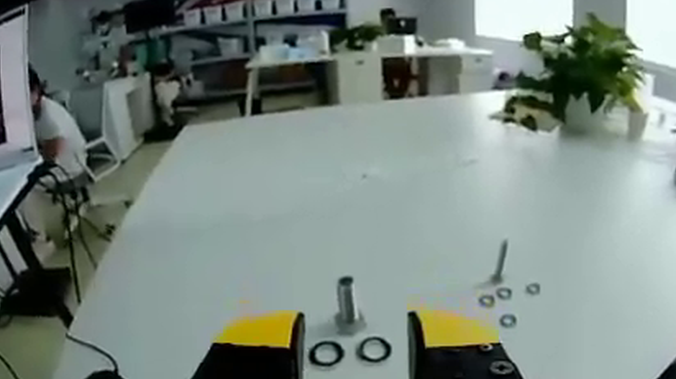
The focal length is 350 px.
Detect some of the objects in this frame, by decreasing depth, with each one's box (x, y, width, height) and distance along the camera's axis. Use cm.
1. white storage bin: [225, 0, 21, 21]; 460.6 cm
2. green potted plant: [504, 13, 139, 118]; 75.0 cm

